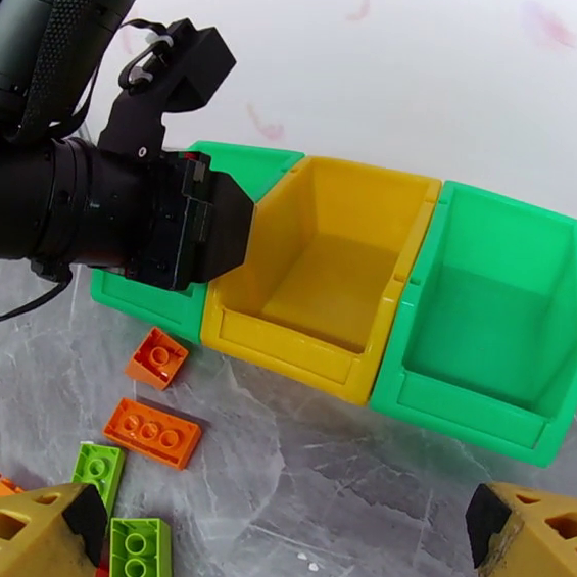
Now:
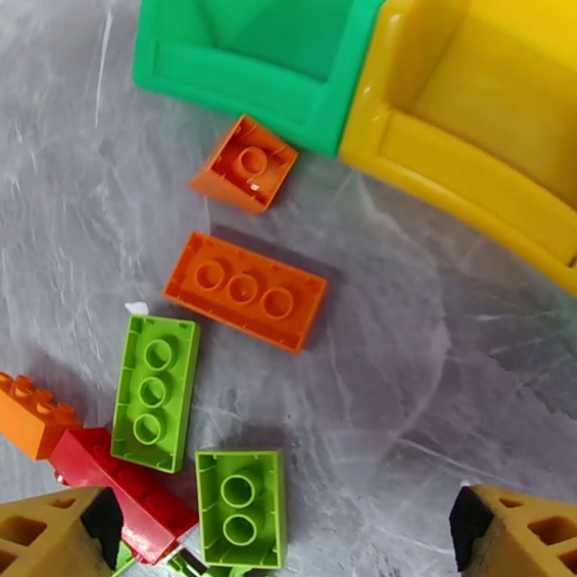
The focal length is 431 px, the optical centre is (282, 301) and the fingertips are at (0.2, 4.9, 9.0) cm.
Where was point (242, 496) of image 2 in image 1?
[138, 547]
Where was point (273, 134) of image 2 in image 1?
[172, 339]
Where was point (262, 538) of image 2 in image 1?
[149, 575]
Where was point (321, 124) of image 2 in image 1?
[189, 322]
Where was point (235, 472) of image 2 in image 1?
[134, 531]
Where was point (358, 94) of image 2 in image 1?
[206, 301]
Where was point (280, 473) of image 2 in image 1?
[164, 535]
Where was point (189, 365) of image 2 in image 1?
[114, 474]
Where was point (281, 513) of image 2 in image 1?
[163, 560]
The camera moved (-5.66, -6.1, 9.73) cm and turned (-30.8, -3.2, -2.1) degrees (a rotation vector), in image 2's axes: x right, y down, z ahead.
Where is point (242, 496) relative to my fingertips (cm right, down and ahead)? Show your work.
Match in image 1: (138, 547)
Lens distortion: too large to triangulate
Depth by eye: about 15.3 cm
Right of the camera: about -1.5 cm
Down from the camera: about 7.5 cm
From the fingertips = (right, down, depth) - fingertips = (-1.5, 7.5, 15.3) - (0.2, 4.9, 9.0) = (-1.7, 2.6, 6.3) cm
Is that point where the fingertips would close? no
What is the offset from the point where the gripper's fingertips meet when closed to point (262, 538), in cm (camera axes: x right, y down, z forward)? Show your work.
Match in image 1: (149, 575)
Lens distortion: too large to triangulate
Depth by eye: about 15.0 cm
Right of the camera: about -0.8 cm
Down from the camera: about 9.4 cm
From the fingertips = (right, down, depth) - fingertips = (-0.8, 9.4, 15.0) - (0.2, 4.9, 9.0) = (-1.0, 4.5, 6.0) cm
Is that point where the fingertips would close? no
